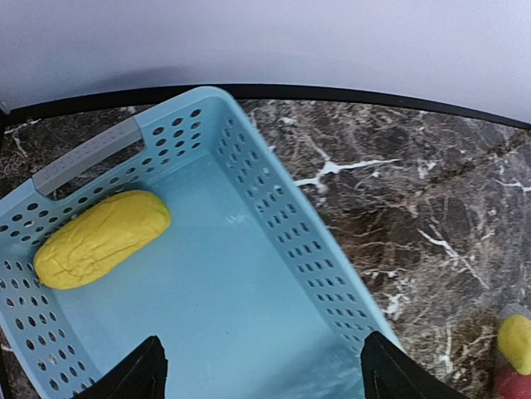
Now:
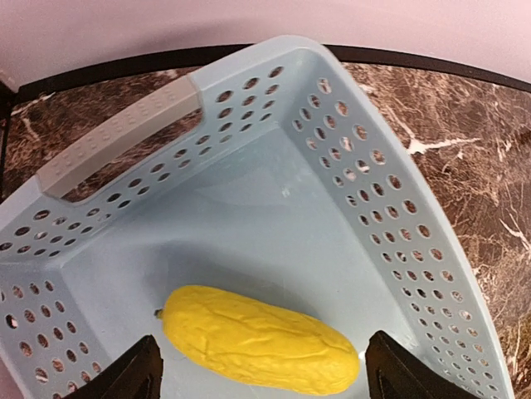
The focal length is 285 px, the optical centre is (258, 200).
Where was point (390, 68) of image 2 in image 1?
[313, 102]
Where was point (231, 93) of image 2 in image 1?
[163, 128]
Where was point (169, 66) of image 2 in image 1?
[131, 103]
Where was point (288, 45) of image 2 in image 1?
[202, 94]
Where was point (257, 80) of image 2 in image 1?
[182, 119]
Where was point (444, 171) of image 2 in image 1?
[357, 188]
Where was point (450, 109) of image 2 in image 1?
[369, 135]
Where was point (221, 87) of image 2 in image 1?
[155, 125]
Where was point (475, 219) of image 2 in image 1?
[390, 228]
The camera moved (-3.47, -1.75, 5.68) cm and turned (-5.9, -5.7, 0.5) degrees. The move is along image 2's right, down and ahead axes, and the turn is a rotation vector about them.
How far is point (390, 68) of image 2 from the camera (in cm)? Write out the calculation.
In image 1: (313, 102)
Lens distortion: too large to triangulate
Depth by eye ≈ 23.2 cm
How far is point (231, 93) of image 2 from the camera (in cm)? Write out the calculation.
In image 1: (163, 128)
Lens distortion: too large to triangulate
Depth by eye ≈ 12.8 cm
